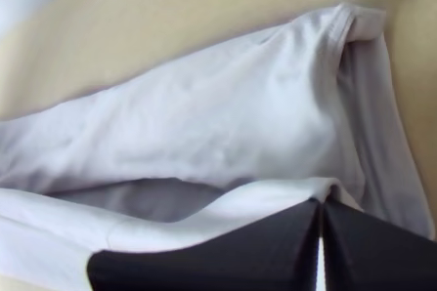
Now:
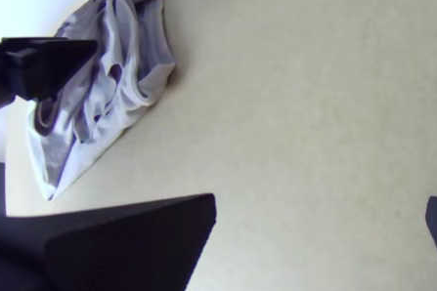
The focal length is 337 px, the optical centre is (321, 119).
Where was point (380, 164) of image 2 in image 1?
out of view
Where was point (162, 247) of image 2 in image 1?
on the gripper
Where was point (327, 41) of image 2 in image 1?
hidden
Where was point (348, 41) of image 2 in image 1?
hidden
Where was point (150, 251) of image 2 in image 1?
on the gripper
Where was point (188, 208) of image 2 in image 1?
on the gripper
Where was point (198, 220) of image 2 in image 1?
on the gripper
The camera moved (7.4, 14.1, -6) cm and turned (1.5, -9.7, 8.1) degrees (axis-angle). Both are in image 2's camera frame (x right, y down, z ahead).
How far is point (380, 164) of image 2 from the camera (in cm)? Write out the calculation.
Same point in image 1: out of view, so can't triangulate
Estimated depth ≈ 21.7 cm
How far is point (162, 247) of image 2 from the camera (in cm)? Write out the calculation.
Same point in image 1: it moves with the camera, so can't triangulate
Estimated depth ≈ 7.3 cm
